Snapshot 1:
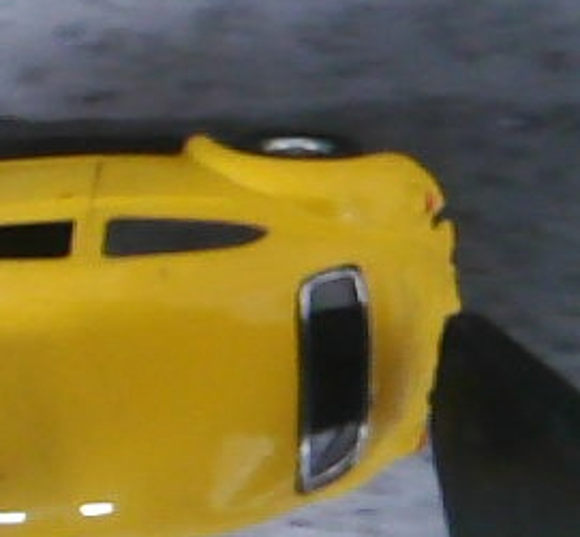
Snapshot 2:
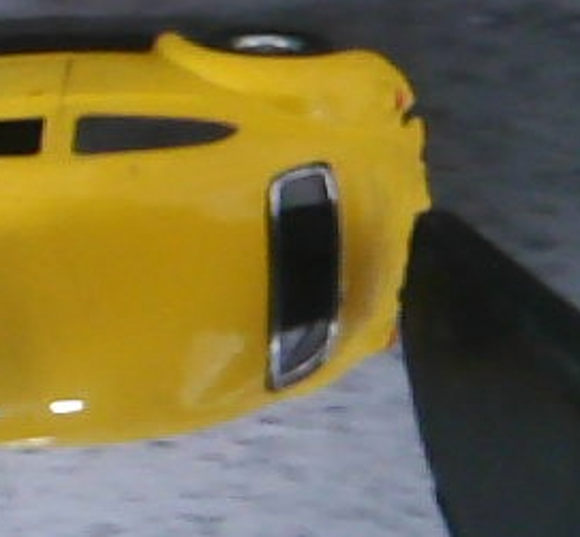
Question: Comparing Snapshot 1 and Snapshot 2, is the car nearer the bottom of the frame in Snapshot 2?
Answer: no

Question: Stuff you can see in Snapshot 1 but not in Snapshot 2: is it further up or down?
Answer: up

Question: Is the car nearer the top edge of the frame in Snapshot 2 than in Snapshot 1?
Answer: yes

